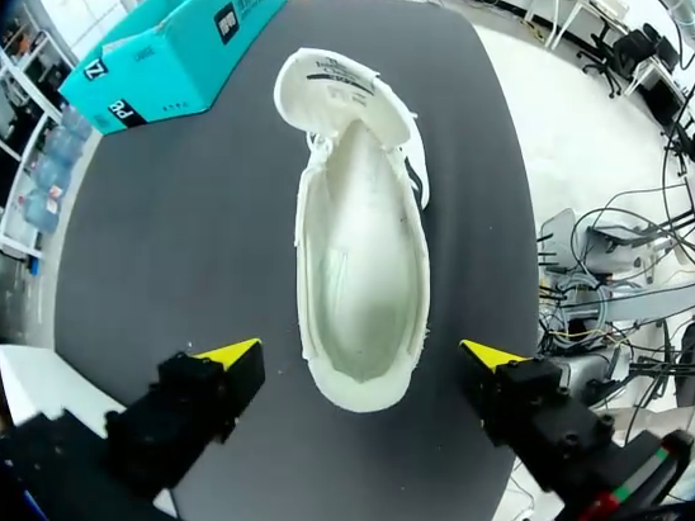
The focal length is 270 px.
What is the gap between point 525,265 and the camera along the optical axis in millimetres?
230

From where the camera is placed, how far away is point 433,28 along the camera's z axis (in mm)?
320

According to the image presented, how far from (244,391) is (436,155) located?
27.1 centimetres

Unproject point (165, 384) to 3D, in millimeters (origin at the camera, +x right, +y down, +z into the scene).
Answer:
(-60, 41, 65)

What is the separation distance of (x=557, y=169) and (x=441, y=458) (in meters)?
1.58

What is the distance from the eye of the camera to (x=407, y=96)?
0.28 metres

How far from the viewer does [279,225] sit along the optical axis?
247 millimetres

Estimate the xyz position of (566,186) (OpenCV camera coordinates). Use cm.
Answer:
(120.9, -39.6, 106.9)

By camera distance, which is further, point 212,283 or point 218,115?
point 218,115

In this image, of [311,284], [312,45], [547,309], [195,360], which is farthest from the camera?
[547,309]

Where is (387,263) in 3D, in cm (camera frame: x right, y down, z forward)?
(2.6, 0.2, 17.0)

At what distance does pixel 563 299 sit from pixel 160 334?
1163mm

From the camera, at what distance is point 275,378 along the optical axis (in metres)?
0.22

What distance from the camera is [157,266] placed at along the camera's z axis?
244 mm

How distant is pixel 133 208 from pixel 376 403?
356 mm

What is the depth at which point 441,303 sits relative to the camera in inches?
8.92

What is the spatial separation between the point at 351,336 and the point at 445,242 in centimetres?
12.6

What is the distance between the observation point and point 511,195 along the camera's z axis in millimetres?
247

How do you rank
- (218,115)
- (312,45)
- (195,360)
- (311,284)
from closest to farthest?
(195,360)
(311,284)
(218,115)
(312,45)

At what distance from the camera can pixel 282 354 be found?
222 mm

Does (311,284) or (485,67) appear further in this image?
(485,67)

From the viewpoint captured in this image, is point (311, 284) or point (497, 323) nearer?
point (311, 284)
